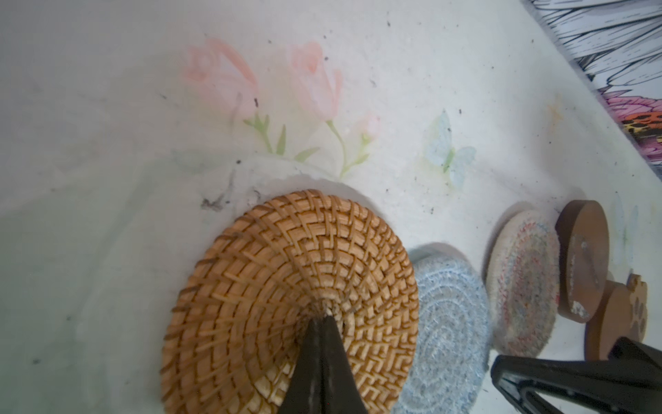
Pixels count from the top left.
Query: How far away does the spot at <157, 132> sit from the point where this was shot? Answer in mm.
Result: Close to 76 mm.
Query: Of the spot at <392, 378> and the spot at <233, 345>, which is a longer way from the camera?
Result: The spot at <392, 378> is more distant.
Query: For the log: distance between the rattan coaster at <286, 279> and the spot at <392, 378>? Answer in mm.
Result: roughly 71 mm
Query: Estimate the real-world distance between the spot at <157, 132> and the spot at <238, 46>. Answer in mm.
Result: I'd say 41 mm.
Query: From this vantage point, how far off is the rattan coaster at <286, 279>? Answer in mm.
Result: It's 88 mm away.
